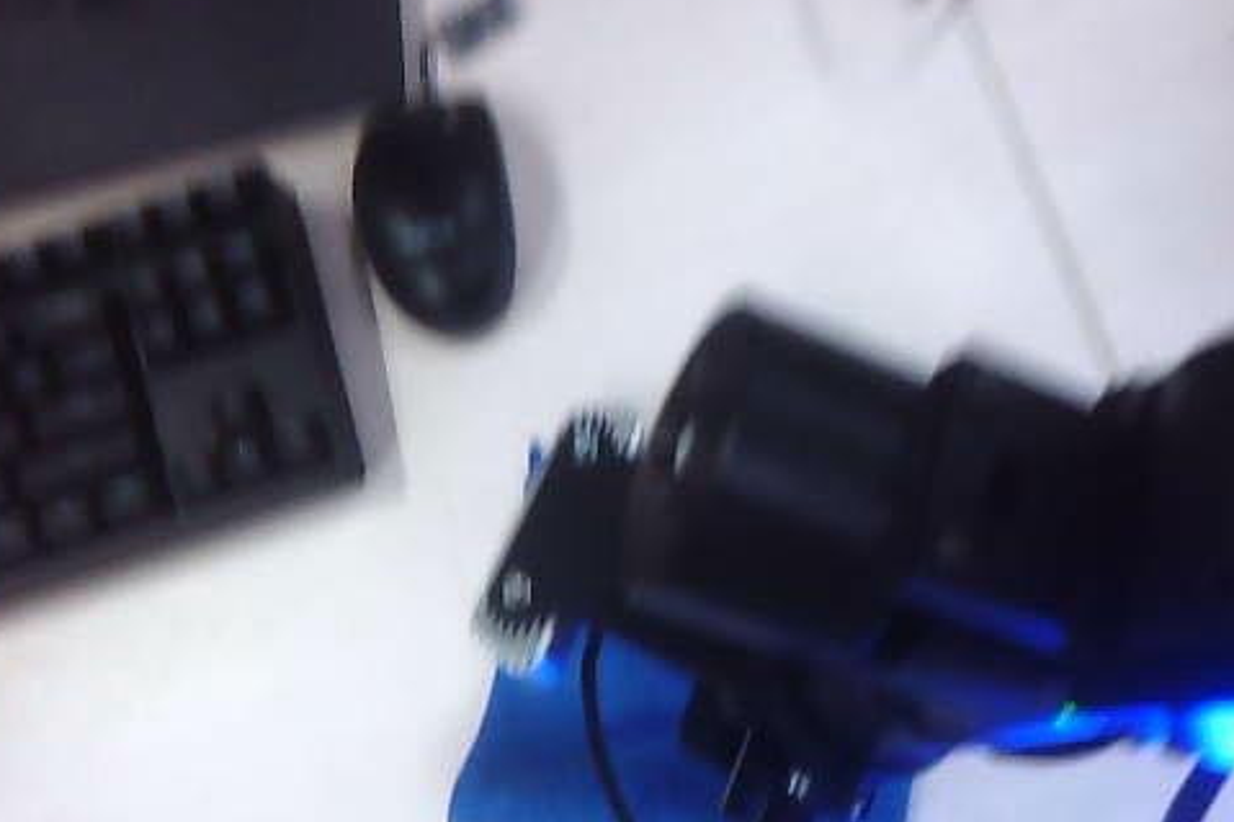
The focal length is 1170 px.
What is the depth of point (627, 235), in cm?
47.3
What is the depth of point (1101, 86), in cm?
46.3
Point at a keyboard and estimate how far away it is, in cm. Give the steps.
Location: (75, 411)
Edge pixels: (10, 251), (115, 561)
Size in pixels = √((115 - 10)² + (561 - 251)²) = 327 px
True size ≈ 13.0 cm
Distance from the camera = focal length × true size / size in pixels = 1170 × 13.0 / 327 = 46.5 cm
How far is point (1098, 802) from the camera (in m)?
0.387
